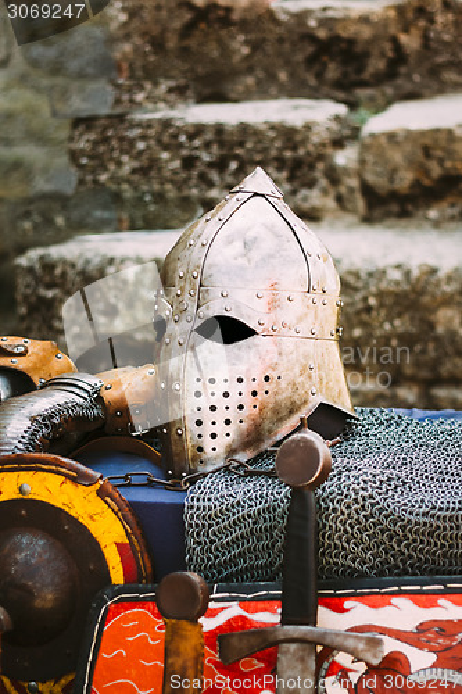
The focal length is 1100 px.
**Question:** How much is the width of the polished steel helmet near (246, 332)? Roughly is fine.
**Answer:** 0.2 metres

**Question:** The sword grip near (300, 561) and the stone block near (212, 154): which of them is farther from the lens?
**Answer:** the stone block

**Question:** What would the polished steel helmet near (246, 332) measure tip to tip? Roughly is fine.
**Answer:** 0.3 metres

**Question:** Guess how far the sword pommel near (182, 596) is from the lens. Roughly is fine.
**Answer:** 0.9 metres

